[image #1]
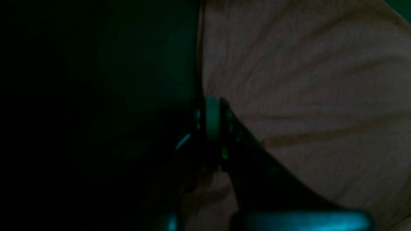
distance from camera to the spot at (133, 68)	4.2 inches
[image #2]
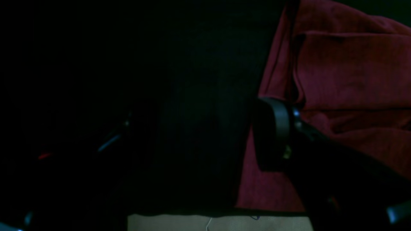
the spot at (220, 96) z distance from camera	6.6 inches
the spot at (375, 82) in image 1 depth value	6.9 inches
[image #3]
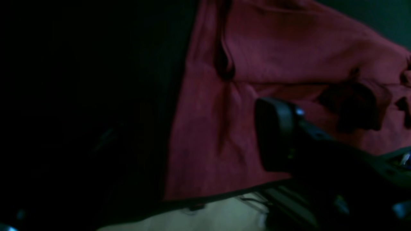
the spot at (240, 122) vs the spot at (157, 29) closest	the spot at (157, 29)
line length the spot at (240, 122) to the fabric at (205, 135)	1.3 inches
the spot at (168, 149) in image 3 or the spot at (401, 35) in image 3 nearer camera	the spot at (168, 149) in image 3
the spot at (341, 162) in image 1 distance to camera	7.0 inches
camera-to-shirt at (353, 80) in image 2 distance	6.7 inches
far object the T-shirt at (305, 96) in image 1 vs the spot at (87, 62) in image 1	the T-shirt at (305, 96) in image 1
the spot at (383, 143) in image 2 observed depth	6.7 inches
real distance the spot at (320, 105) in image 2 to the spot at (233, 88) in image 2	3.3 inches
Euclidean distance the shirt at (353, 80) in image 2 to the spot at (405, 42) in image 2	2.7 inches
